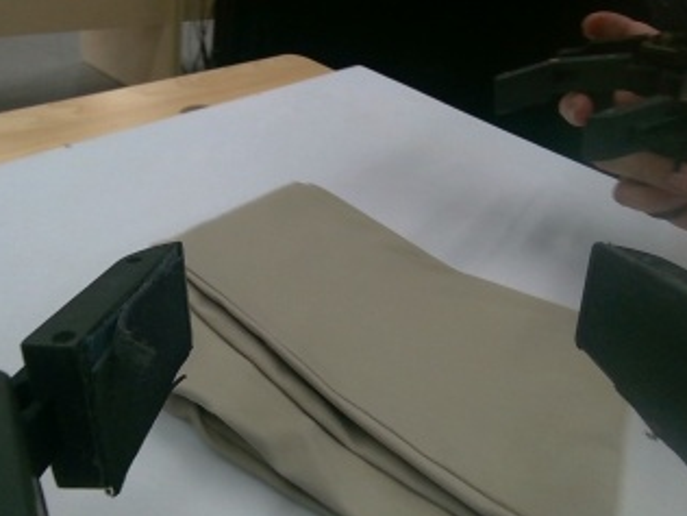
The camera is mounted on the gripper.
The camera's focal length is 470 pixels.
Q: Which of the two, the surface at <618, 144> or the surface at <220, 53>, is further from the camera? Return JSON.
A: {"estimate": "surface at <220, 53>"}
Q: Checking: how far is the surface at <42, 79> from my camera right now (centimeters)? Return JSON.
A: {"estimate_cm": 179.2}
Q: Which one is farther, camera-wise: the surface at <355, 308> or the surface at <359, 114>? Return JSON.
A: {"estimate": "surface at <359, 114>"}
